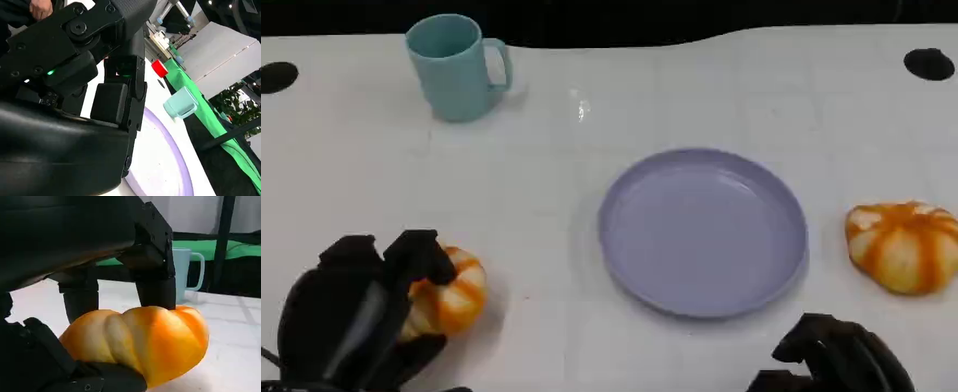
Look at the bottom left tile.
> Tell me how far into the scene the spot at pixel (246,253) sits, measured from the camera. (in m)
0.512 meters
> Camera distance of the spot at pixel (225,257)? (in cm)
52.4 centimeters
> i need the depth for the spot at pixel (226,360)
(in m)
0.226 meters
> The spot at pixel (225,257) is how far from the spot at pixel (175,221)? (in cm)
109.5 centimeters
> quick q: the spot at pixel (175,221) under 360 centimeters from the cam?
Yes
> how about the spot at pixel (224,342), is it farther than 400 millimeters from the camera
No
